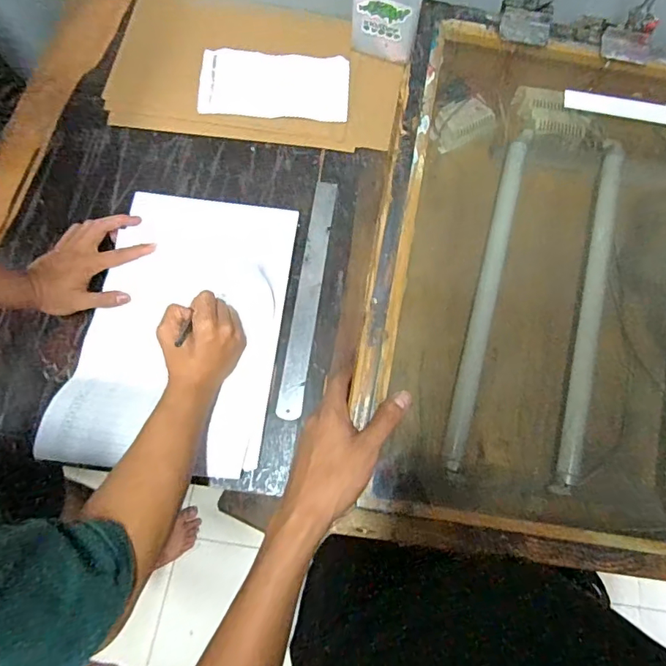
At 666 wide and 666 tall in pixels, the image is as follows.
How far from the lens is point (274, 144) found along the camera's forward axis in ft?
2.310

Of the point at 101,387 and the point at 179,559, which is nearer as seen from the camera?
the point at 101,387

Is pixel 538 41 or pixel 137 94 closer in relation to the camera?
pixel 538 41

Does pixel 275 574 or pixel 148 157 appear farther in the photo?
pixel 148 157

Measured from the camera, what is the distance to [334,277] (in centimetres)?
64.7

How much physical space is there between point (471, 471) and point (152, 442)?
1.125 ft

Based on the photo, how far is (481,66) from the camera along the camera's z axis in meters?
0.617

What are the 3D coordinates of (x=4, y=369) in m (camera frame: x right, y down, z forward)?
(-0.396, 0.042, 0.640)

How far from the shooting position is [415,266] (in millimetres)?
607

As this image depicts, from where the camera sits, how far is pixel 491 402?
0.578m

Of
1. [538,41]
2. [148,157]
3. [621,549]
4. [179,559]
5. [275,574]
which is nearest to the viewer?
[275,574]

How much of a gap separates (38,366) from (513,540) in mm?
580

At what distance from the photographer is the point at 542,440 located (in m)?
0.564

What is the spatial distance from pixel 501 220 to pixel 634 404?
0.283 metres

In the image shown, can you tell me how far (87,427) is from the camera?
0.566 meters

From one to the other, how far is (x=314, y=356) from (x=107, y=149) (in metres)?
0.418

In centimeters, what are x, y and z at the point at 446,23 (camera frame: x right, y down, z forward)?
(13.6, -37.0, 54.7)

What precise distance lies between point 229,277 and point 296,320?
104 mm

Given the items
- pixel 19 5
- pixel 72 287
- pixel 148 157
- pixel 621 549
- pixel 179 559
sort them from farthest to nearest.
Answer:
pixel 179 559 > pixel 19 5 > pixel 148 157 > pixel 72 287 > pixel 621 549

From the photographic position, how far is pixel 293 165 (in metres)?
0.692

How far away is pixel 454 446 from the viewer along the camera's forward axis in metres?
0.531

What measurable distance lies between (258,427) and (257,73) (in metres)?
0.516

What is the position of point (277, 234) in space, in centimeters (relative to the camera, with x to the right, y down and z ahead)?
(-7.1, -13.4, 65.5)
